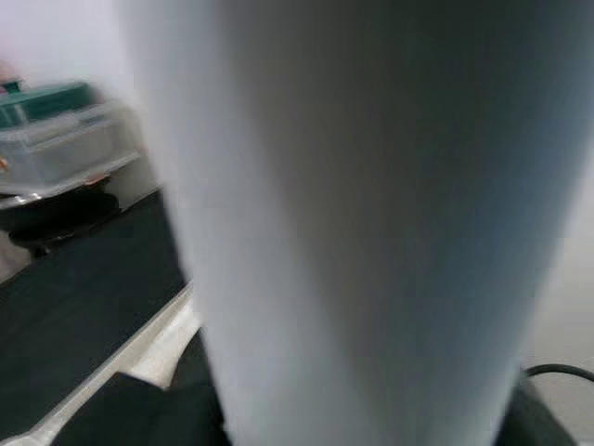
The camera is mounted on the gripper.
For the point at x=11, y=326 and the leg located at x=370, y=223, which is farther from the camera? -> the point at x=11, y=326
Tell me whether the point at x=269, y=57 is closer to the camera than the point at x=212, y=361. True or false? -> false
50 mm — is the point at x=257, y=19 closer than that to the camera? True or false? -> false
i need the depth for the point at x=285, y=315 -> 63 mm
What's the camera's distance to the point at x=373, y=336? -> 60 mm
